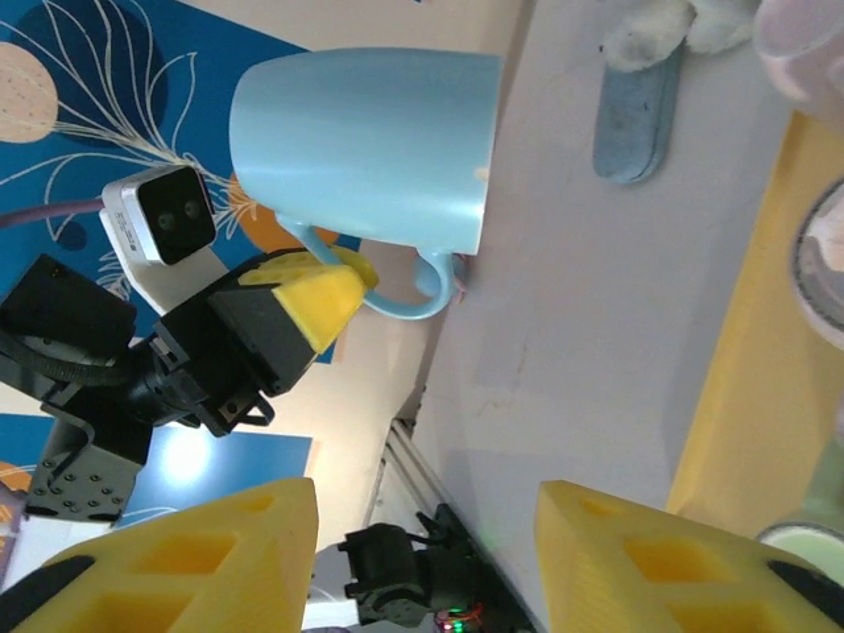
Query: Pick the item nearer the photo's left edge: the mug seen at [798, 33] or the teal handle seen at [409, 310]?
Result: The teal handle
Query: To correct an aim that landed on the teal handle seen at [409, 310] when the mug seen at [798, 33] was the target, which way in the image should it move, right or left?
Result: Right
Query: Which side of the photo, bottom or top, should a crop start from so that the mug seen at [798, 33] disappears before the teal handle seen at [409, 310]?
Result: Top
